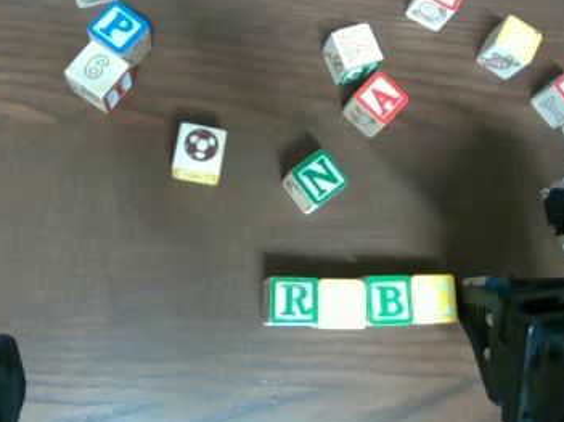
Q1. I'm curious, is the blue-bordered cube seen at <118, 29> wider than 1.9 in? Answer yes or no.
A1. No.

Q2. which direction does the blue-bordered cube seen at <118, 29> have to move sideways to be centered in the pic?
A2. Right.

